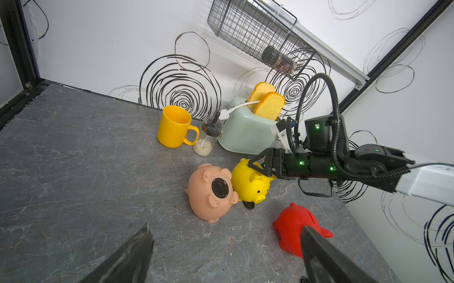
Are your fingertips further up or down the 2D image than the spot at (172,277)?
up
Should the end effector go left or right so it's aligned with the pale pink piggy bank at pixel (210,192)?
left
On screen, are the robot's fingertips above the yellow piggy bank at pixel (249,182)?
no
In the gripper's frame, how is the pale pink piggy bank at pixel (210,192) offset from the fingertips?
left by 0.031 m, down by 0.147 m, forward by 0.190 m
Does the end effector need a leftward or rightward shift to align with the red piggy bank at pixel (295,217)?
right
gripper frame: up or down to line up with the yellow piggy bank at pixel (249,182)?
down
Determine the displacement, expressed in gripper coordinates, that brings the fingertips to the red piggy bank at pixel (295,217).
right by 0.178 m, down by 0.253 m, forward by 0.217 m
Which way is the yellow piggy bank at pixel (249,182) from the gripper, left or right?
right
